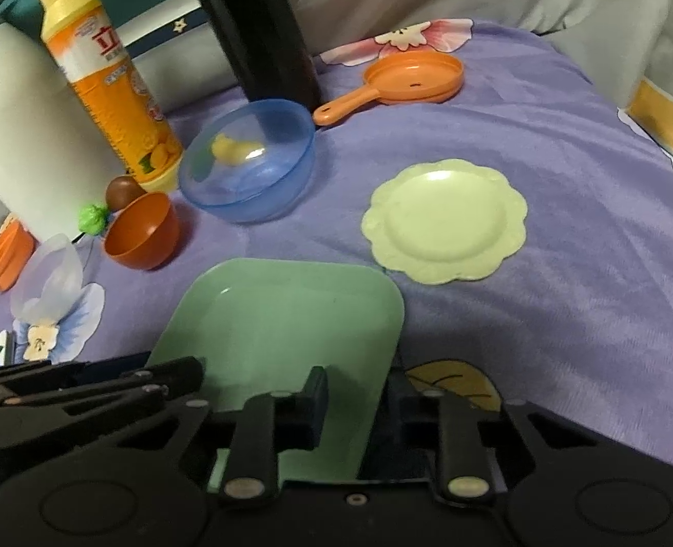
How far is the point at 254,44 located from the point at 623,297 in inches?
11.94

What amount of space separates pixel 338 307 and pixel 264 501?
0.434 ft

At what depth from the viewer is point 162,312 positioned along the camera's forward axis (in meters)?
0.248

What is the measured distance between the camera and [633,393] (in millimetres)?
131

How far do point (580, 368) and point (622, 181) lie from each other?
0.145 meters

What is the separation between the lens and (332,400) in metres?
0.156

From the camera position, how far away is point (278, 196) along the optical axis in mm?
238

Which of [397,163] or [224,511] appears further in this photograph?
[397,163]

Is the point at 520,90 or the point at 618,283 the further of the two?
the point at 520,90

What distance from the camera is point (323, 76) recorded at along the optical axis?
0.376 metres

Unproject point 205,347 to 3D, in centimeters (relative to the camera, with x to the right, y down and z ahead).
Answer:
(-7.1, 3.9, 19.3)

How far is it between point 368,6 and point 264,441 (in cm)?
39.0

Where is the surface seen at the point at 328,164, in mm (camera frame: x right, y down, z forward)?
(-7, -83, 282)

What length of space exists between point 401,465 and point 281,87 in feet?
0.924

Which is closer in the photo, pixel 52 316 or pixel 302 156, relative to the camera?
pixel 302 156

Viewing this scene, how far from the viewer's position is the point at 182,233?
0.290 m

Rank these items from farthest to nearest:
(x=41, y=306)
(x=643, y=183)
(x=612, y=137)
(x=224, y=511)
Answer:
(x=41, y=306) → (x=612, y=137) → (x=643, y=183) → (x=224, y=511)

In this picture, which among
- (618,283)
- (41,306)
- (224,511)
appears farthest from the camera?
(41,306)

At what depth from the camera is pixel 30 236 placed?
388 mm

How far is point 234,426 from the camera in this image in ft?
0.274

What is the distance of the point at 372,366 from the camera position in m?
0.160

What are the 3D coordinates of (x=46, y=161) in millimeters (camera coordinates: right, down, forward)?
(-293, -115, 290)

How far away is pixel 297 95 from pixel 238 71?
0.055 m
